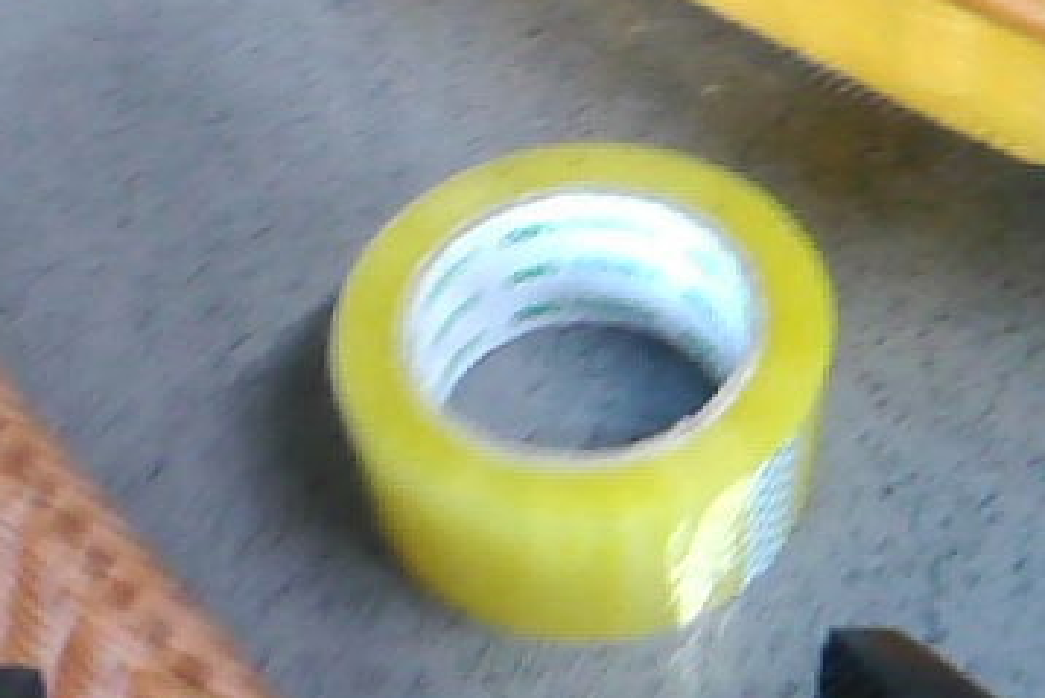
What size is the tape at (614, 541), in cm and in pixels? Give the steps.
Real size ≈ 12.0 cm
Opposite edges: (582, 147), (582, 638)
Size in the image = 638 - 147 = 491 px
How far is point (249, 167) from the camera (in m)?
0.438
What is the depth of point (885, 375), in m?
0.359
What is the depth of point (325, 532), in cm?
35.3
